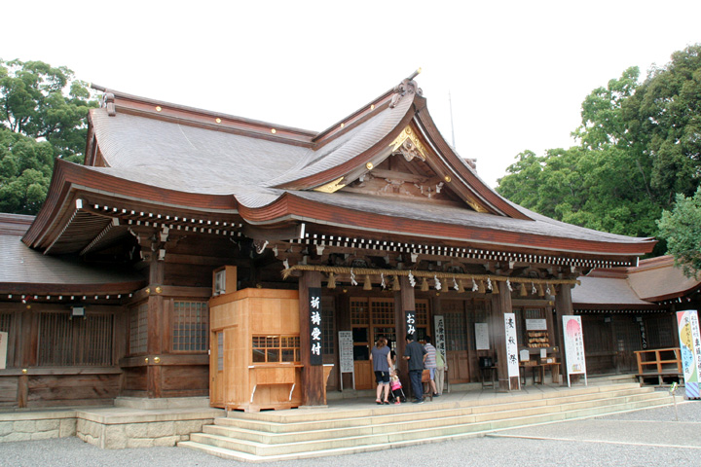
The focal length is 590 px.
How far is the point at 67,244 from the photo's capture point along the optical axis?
13.2 metres

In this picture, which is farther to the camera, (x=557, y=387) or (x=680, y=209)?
(x=680, y=209)

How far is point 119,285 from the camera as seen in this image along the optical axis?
1218 cm

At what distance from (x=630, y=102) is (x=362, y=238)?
73.5 ft

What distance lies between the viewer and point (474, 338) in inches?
647

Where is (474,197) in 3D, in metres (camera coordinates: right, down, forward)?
(3.24, -0.93, 15.52)

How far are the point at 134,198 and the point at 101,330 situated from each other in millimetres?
4409

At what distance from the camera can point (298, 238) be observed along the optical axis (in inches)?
412

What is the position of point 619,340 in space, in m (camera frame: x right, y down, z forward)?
(9.62, 3.81, 21.25)

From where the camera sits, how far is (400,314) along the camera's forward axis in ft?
41.6

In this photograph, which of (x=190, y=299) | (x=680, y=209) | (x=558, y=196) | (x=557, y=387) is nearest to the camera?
(x=190, y=299)

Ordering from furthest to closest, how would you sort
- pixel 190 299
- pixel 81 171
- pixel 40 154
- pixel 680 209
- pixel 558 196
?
pixel 558 196
pixel 40 154
pixel 680 209
pixel 190 299
pixel 81 171

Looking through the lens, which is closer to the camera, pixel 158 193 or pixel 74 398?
pixel 158 193

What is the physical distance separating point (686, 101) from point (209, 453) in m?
24.5

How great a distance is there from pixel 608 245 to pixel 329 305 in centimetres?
719

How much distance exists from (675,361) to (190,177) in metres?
14.8

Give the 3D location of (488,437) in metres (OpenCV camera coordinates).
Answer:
(2.32, 3.44, 10.02)

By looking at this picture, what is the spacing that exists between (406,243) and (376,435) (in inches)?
163

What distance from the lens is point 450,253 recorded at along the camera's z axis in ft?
42.7

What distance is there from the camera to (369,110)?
17953 mm

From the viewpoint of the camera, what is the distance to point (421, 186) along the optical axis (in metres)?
15.2

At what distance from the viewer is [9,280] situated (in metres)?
11.6

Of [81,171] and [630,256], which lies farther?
[630,256]
